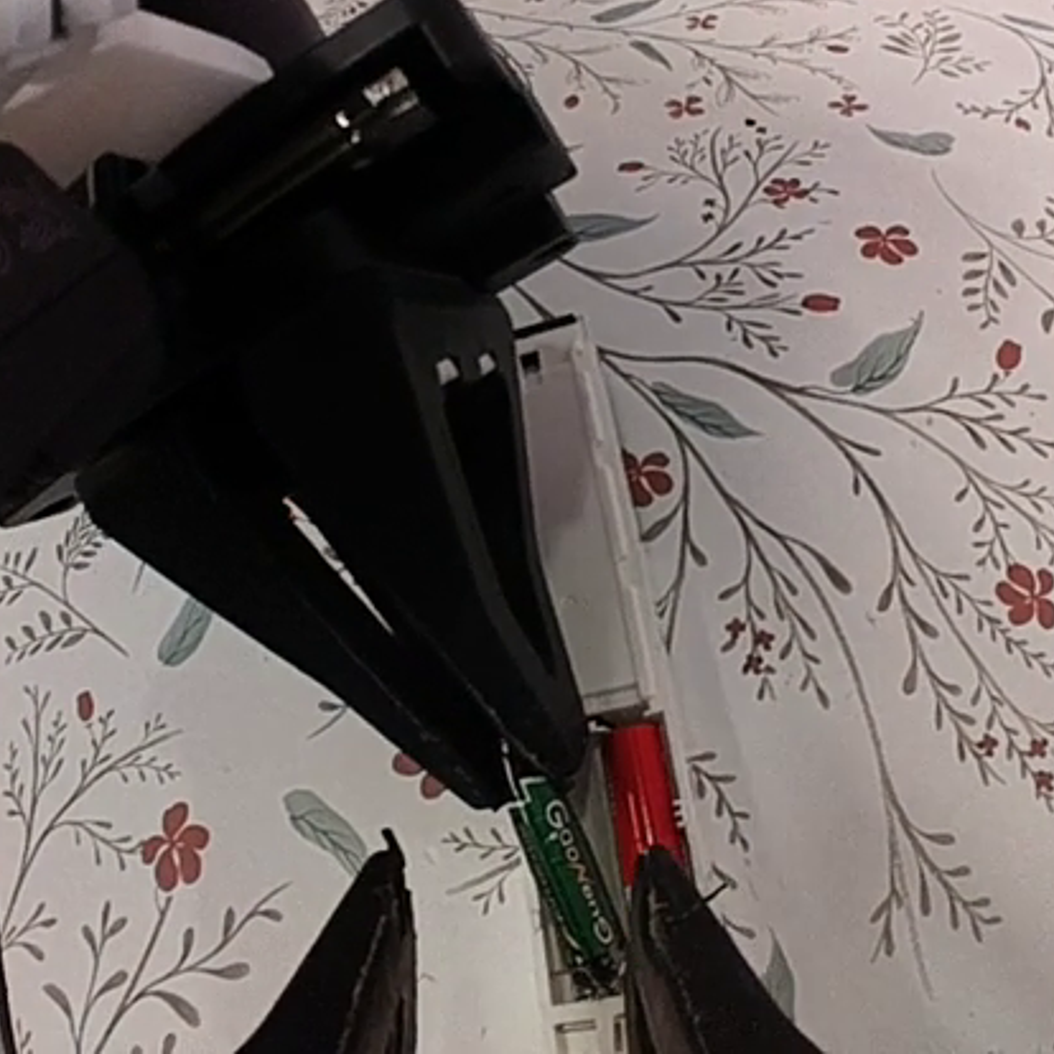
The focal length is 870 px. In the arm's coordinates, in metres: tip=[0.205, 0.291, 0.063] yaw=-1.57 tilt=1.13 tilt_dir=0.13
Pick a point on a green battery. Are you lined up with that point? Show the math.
Green battery: pixel (556, 843)
Going straight down, the gripper lands at: (568, 908)
Error right in the image ≈ -0.001 m
Error up in the image ≈ 0.009 m
Image right, in the arm's axes = (cos(yaw), sin(yaw)) = (cos(-1.57), sin(-1.57)) = (0.001, -1.000)
Image up, in the arm's axes = (-sin(yaw), cos(yaw)) = (1.000, 0.001)
Move = error right · image right + error up · image up = -0.001 · (0.001, -1.000) + 0.009 · (1.000, 0.001) = (0.009, 0.001) m
Target = tip + move = (0.205, 0.291) + (0.009, 0.001) = (0.214, 0.292) m
Length of the move = √(0.009² + 0.001²) = 0.009 m
Lined up (within 0.02 m)? 0.009 < 0.02, so yes
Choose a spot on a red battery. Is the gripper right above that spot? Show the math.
Red battery: pixel (635, 749)
Going straight down, the gripper lands at: (568, 908)
Error right in the image ≈ 0.011 m
Error up in the image ≈ 0.025 m
Image right, in the arm's axes = (cos(yaw), sin(yaw)) = (cos(-1.57), sin(-1.57)) = (0.001, -1.000)
Image up, in the arm's axes = (-sin(yaw), cos(yaw)) = (1.000, 0.001)
Move = error right · image right + error up · image up = 0.011 · (0.001, -1.000) + 0.025 · (1.000, 0.001) = (0.025, -0.011) m
Target = tip + move = (0.205, 0.291) + (0.025, -0.011) = (0.230, 0.280) m
Length of the move = √(0.025² + (-0.011)²) = 0.027 m
Lined up (within 0.02 m)? 0.027 ≥ 0.02, so no
